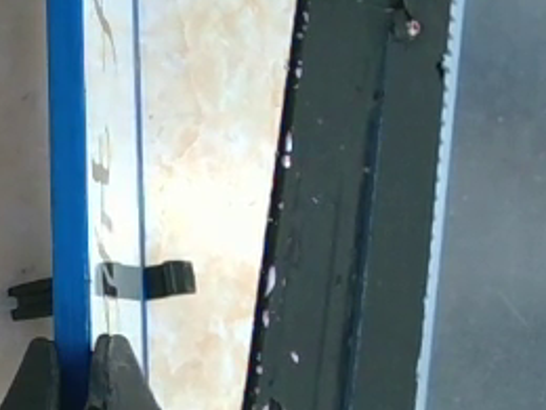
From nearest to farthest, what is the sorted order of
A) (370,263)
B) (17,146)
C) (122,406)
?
(122,406) → (17,146) → (370,263)

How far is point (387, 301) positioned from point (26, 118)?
0.231m

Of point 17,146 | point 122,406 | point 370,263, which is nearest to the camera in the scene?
point 122,406

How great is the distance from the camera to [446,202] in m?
0.540

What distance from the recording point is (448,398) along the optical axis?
526 millimetres

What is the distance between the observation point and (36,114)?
1.133ft

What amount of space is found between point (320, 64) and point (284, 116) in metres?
0.037

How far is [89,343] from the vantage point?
5.45 inches

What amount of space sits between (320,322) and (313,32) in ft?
0.473

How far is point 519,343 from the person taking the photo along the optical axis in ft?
1.918

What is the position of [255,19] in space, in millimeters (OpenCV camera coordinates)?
(-10, -88, 443)

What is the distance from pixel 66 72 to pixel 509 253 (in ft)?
1.578

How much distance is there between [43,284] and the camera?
0.335m

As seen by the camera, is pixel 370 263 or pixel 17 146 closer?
pixel 17 146

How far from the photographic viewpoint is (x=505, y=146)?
593 millimetres

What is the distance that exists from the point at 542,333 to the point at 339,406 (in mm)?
196

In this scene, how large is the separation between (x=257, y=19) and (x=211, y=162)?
0.078 metres

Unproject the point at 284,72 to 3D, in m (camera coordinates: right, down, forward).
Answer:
(0.003, -0.064, 0.455)

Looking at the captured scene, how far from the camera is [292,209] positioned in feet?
1.476

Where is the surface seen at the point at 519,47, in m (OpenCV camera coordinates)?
(0.149, -0.098, 0.615)

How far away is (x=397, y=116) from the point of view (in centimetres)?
51.3
